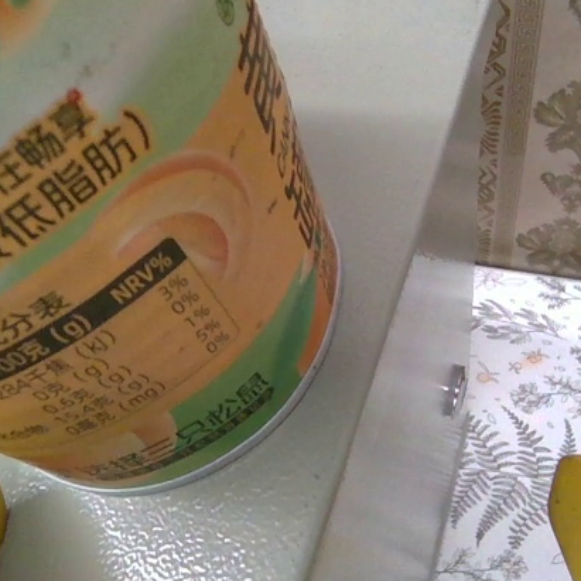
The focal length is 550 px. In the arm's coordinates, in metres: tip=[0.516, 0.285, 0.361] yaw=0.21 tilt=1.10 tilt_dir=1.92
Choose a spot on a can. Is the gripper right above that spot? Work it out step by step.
Can: at (75, 255)
Going straight down, the gripper lands at: (276, 487)
Offset right in the picture ≈ -0.001 m
Offset up in the picture ≈ 0.003 m
Picture right, in the arm's axes = (cos(yaw), sin(yaw)) = (cos(0.21), sin(0.21)) = (0.978, 0.208)
Picture up, in the arm's axes = (-sin(yaw), cos(yaw)) = (-0.208, 0.978)
Move = offset right × picture right + offset up × picture up = -0.001 × (0.978, 0.208) + 0.003 × (-0.208, 0.978) = (-0.002, 0.003) m
New position = tip + move = (0.516, 0.285) + (-0.002, 0.003) = (0.514, 0.288) m
Distance to move = √((-0.002)² + 0.003²) = 0.004 m
Lined up (within 0.02 m)? 0.004 < 0.02, so yes
